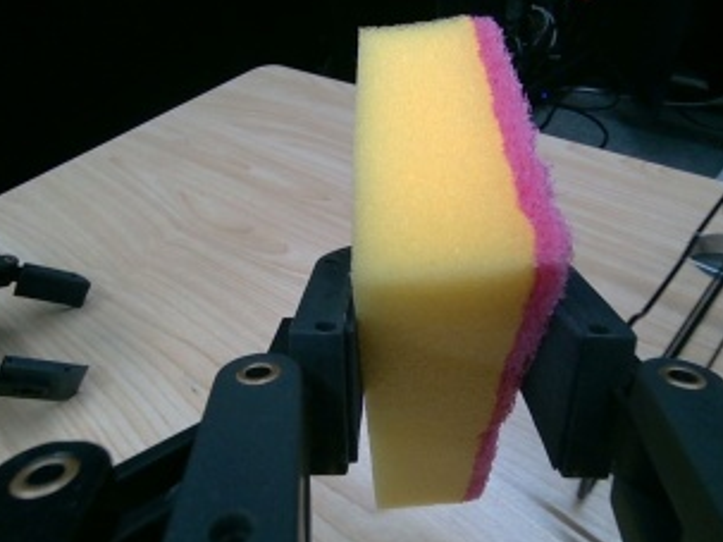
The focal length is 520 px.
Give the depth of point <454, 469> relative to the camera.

11.5 cm

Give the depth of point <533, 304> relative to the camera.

7.4 cm

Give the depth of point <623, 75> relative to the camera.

150.0 cm

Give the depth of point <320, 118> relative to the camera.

52.9 cm

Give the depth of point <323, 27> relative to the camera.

148.2 cm

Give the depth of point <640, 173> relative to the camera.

39.1 cm

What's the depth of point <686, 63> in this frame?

168.8 cm

